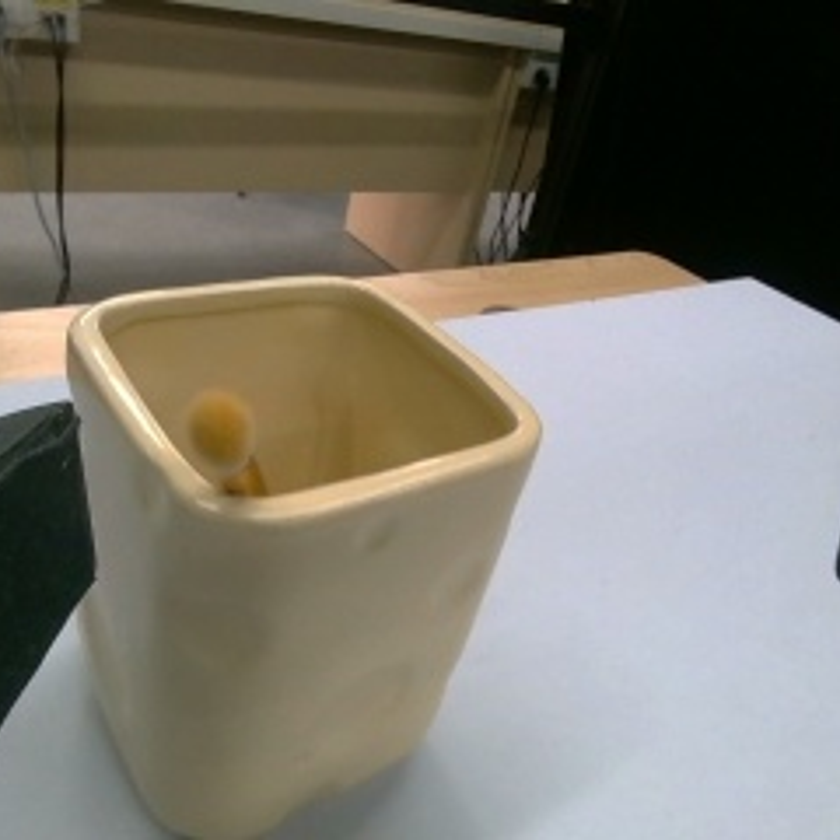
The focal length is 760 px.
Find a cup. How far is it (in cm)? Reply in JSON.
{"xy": [278, 607], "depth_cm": 13.4}
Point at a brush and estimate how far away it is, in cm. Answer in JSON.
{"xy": [222, 425], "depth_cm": 10.6}
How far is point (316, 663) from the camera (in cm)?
15.0
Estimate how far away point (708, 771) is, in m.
0.231
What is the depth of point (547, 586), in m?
0.285
